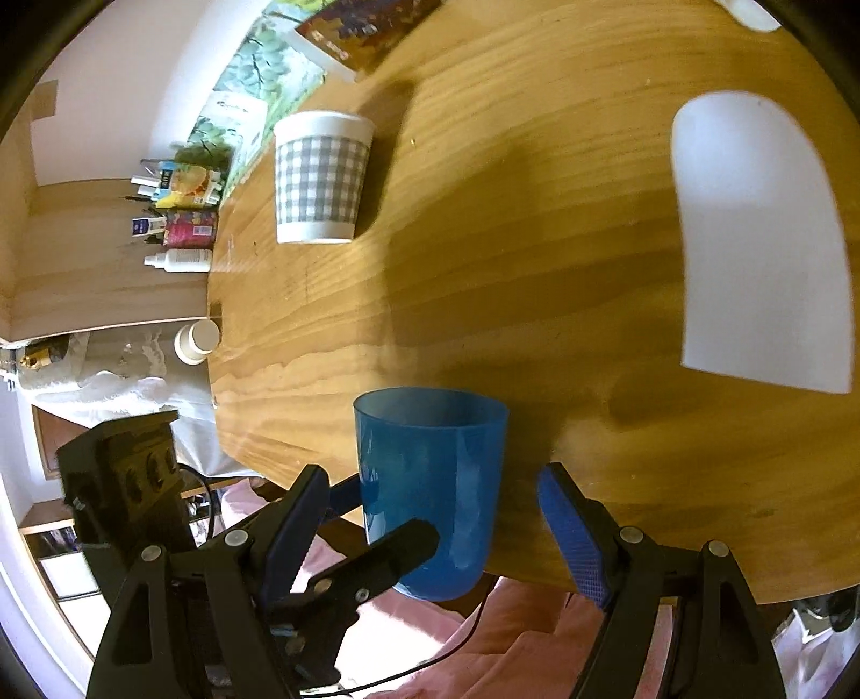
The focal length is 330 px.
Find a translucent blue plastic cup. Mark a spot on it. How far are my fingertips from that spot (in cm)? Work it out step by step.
Where the fingertips would meet: pixel (438, 471), depth ≈ 12.9 cm
Translucent blue plastic cup: pixel (431, 447), depth ≈ 12.2 cm
Ahead = object depth - fingertip depth = 12.2 - 12.9 = -0.7 cm
Right of the fingertips ≈ -0.3 cm
Down from the fingertips ≈ -1.1 cm
Straight-line distance = sqrt(ahead^2 + right^2 + down^2) = sqrt((-0.7)^2 + (-0.3)^2 + (-1.1)^2) = 1.3 cm
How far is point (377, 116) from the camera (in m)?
0.187
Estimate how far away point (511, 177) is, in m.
0.138
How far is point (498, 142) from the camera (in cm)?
13.8
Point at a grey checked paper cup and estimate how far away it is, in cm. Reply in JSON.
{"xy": [321, 149], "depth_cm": 15.1}
